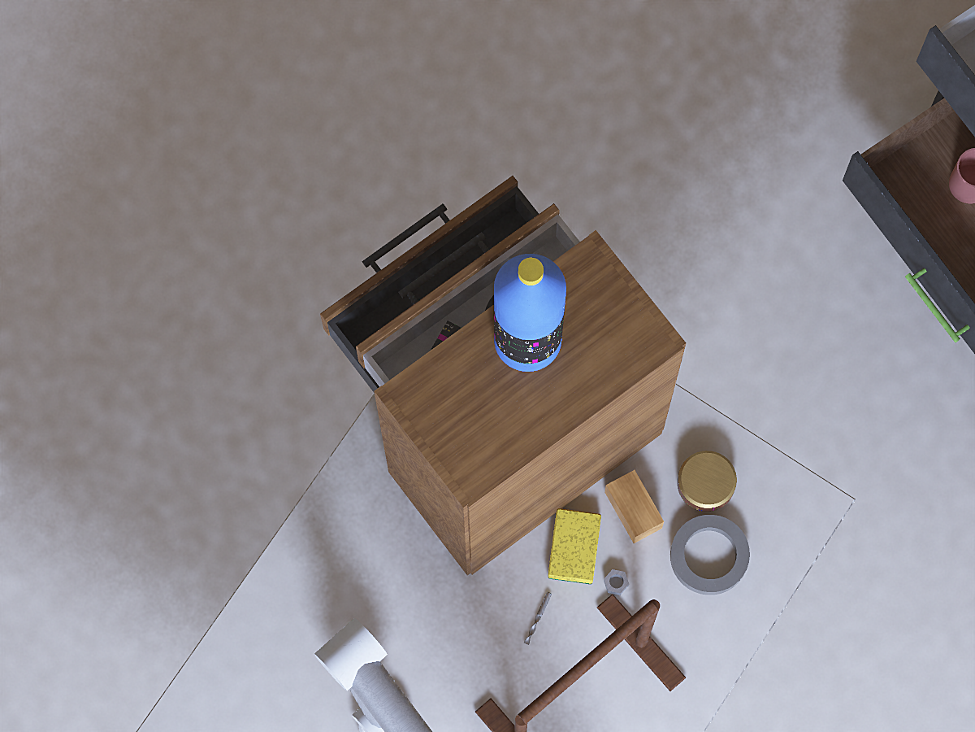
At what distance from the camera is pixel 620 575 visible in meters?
3.88

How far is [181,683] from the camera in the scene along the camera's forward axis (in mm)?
3864

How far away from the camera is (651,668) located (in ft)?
12.65

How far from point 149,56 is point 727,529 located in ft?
5.28

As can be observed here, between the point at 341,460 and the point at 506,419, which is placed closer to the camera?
the point at 506,419

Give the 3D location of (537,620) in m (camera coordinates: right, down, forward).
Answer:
(0.072, 0.366, 3.879)

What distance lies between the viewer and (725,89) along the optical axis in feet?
16.02

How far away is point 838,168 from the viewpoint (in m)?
4.84

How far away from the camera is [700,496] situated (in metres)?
3.90

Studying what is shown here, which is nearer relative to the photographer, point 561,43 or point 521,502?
point 521,502

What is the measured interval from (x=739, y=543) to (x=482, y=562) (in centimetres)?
37.4

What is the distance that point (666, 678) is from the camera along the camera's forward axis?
12.637ft

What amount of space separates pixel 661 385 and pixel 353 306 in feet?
1.41

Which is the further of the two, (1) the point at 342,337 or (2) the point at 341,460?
(2) the point at 341,460

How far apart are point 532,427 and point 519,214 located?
1.294 feet

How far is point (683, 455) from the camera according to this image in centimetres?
394.7

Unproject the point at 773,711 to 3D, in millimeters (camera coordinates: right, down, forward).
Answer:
(489, 589, 4598)

